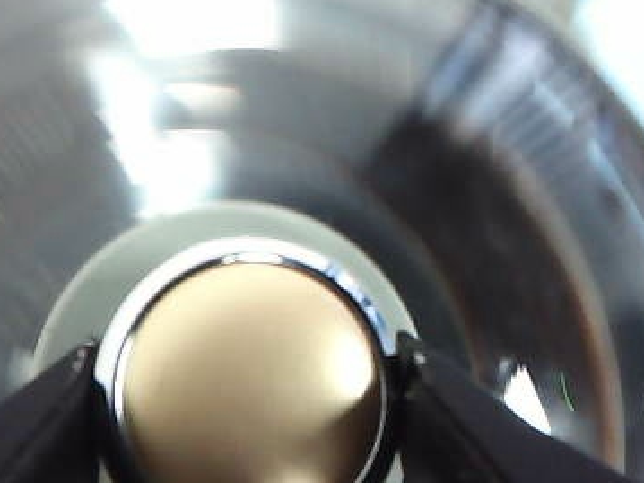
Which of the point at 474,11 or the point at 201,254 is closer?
the point at 201,254

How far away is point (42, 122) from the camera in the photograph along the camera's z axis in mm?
181

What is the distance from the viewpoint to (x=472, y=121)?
19.0 cm

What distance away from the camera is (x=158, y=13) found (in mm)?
184

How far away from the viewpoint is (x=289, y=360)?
4.42 inches

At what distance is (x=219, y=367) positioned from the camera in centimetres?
11.1

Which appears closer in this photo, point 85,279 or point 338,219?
point 85,279

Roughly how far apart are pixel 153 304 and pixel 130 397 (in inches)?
0.51

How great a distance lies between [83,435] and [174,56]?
102 mm

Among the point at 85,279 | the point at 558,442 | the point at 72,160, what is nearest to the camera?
the point at 558,442

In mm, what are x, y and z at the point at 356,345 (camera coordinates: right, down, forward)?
(5, 14, 114)

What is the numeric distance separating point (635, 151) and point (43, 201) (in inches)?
5.12

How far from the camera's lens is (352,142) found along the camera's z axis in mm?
192

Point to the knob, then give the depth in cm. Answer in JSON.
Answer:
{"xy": [252, 397], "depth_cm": 11.0}

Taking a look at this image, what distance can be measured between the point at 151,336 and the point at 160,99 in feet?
0.293

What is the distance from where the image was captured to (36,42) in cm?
18.0

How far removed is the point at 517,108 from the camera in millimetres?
188

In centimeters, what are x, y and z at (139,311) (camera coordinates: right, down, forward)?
(-2.5, 1.0, 11.2)
